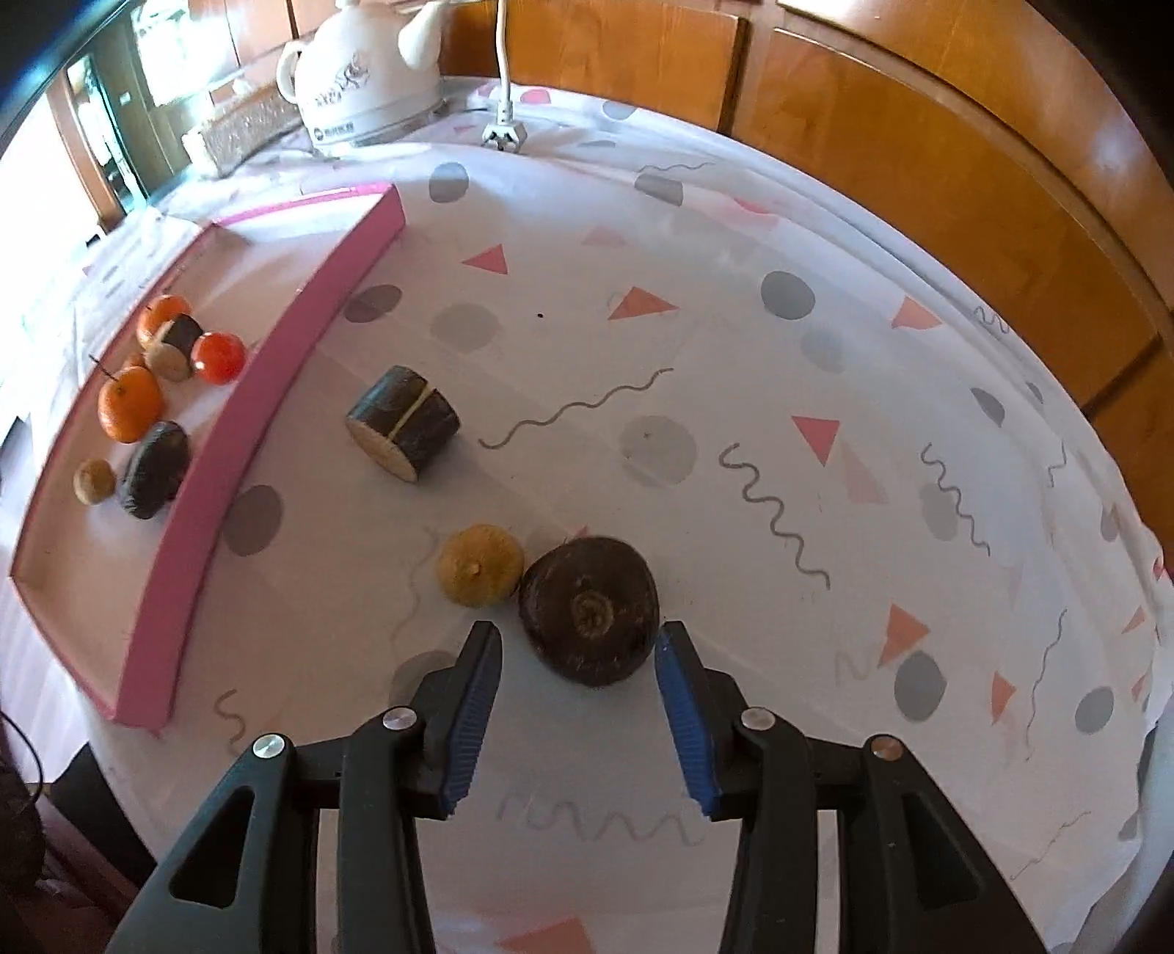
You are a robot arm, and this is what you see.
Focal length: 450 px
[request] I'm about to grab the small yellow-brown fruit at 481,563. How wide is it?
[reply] From the image, the width of the small yellow-brown fruit at 481,563 is estimated at 2.5 centimetres.
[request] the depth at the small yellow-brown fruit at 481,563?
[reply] The small yellow-brown fruit at 481,563 has a depth from the camera of 13.1 centimetres.
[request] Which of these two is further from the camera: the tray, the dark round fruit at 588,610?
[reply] Ranking the tray and the dark round fruit at 588,610 by depth, the farther comes out as the tray.
